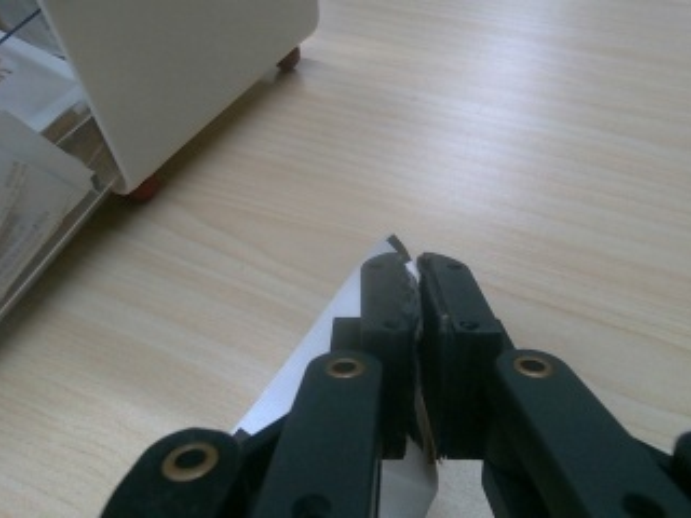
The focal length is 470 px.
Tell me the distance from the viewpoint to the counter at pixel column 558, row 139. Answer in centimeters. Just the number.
22.3
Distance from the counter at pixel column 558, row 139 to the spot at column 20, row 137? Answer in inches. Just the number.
8.5
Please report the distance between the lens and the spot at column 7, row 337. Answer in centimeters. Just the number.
16.0
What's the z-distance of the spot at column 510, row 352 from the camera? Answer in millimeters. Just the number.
73
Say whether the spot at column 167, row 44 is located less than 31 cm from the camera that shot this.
Yes.
